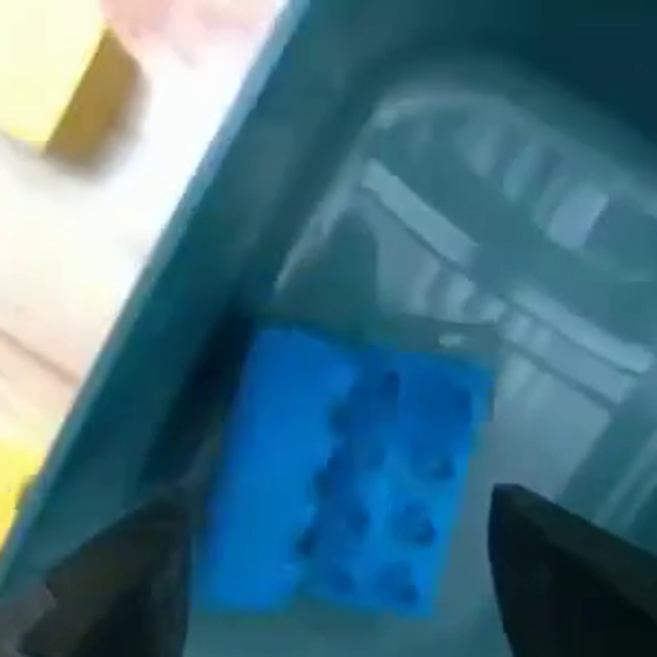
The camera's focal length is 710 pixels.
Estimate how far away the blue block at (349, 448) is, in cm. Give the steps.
Real size ≈ 6.2 cm
Endpoints: (321, 601), (369, 344)
Size in pixels = √((369 - 321)² + (601 - 344)²) = 261 px
Depth = focal length × real size / size in pixels = 710 × 6.2 / 261 = 16.9 cm
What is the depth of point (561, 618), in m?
0.08
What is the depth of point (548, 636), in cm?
8.5
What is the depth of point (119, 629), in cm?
7.2
